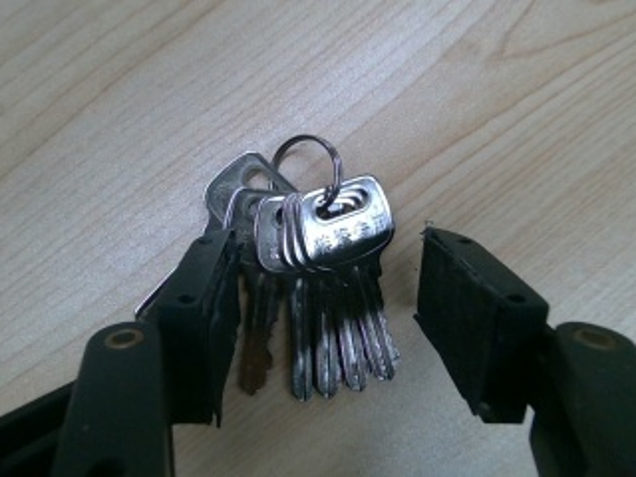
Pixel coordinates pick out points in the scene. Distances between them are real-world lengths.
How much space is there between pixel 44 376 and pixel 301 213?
0.078 metres

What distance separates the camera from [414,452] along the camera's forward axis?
0.366ft

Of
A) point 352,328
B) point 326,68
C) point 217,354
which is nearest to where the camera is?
point 217,354

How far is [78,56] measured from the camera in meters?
0.108

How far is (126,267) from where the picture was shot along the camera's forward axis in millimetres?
107

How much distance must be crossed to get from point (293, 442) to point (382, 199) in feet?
0.212

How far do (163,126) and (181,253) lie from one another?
0.033 metres

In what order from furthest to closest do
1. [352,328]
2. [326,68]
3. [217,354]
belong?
[326,68] > [352,328] > [217,354]

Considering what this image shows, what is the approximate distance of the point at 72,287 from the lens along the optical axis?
10.5 cm

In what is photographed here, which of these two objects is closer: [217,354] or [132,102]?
[217,354]

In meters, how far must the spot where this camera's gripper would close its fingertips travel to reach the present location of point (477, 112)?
0.058

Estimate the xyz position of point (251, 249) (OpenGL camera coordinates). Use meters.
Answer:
(-0.014, -0.002, -0.092)

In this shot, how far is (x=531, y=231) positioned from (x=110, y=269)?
0.360ft

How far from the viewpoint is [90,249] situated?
10.6cm

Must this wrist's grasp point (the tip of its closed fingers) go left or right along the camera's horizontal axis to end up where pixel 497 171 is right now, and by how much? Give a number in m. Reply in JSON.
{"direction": "right", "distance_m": 0.046}

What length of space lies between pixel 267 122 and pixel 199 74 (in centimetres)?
2.2

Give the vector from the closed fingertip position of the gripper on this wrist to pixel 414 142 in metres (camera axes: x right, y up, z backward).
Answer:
(0.024, 0.033, -0.001)

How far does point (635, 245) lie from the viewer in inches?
4.70

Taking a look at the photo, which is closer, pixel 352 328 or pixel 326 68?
pixel 352 328

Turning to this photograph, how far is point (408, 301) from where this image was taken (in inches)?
4.20

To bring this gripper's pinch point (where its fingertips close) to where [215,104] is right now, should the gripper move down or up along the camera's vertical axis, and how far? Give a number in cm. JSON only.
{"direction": "up", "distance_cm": 4.3}

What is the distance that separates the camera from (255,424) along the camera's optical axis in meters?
0.108

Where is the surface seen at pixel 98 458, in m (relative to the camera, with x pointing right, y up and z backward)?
(-0.024, -0.024, -0.046)

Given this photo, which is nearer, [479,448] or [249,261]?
[249,261]

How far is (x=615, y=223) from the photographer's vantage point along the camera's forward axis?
119mm

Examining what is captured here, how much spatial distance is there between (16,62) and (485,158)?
0.125 meters

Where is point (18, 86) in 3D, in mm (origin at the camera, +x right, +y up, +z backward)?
(-78, 40, -106)
